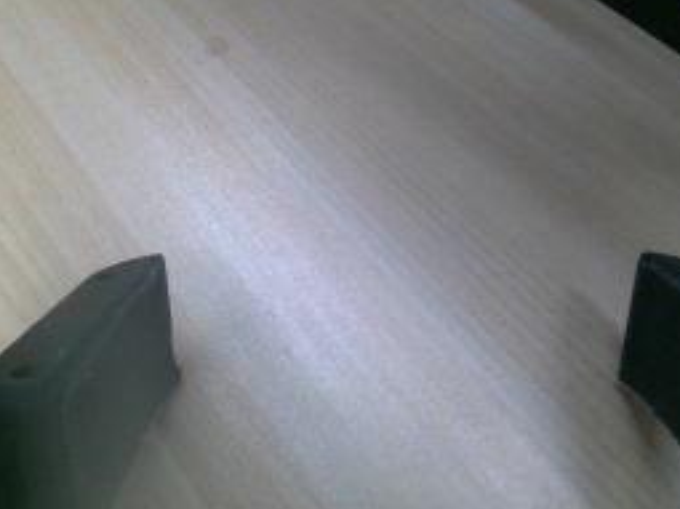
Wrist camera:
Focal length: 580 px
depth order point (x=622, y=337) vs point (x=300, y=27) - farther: Point (x=300, y=27)
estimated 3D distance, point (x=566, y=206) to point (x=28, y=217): 4.4 inches
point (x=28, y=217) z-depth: 4.7 inches
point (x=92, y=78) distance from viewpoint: 5.5 inches
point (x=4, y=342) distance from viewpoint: 4.2 inches
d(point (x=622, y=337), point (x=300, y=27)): 4.1 inches
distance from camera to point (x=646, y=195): 4.7 inches
